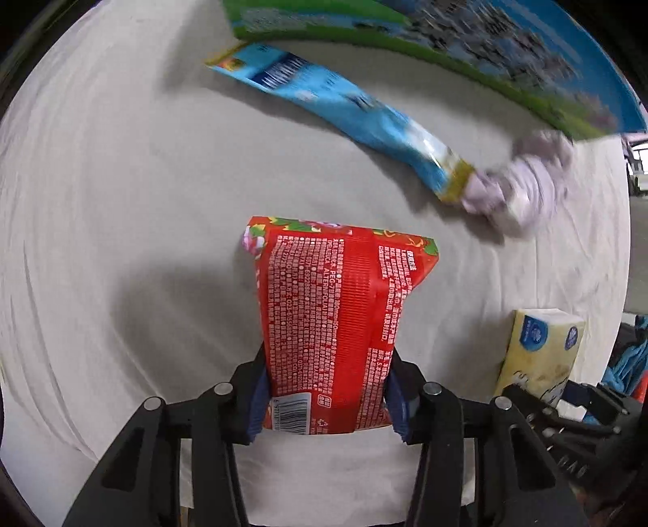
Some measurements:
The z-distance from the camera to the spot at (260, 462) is 0.116 m.
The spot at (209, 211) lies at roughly 0.102 m from the camera.
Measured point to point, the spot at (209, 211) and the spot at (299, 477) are 0.165 m apart.
